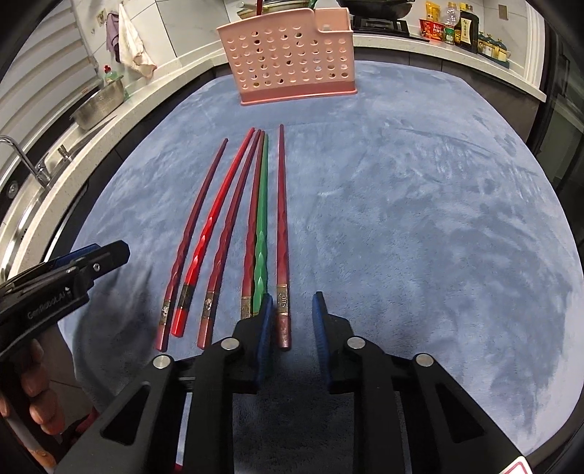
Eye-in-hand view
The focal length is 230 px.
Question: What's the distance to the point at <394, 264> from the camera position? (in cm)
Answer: 13.6 cm or so.

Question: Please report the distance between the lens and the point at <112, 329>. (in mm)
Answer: Roughly 146 mm.

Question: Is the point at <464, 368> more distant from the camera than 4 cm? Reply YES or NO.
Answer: YES

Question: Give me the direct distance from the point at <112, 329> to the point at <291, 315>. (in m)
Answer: 0.169 m or so.

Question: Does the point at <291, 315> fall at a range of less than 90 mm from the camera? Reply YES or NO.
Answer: NO

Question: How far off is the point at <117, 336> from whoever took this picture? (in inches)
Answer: Roughly 5.6 in.

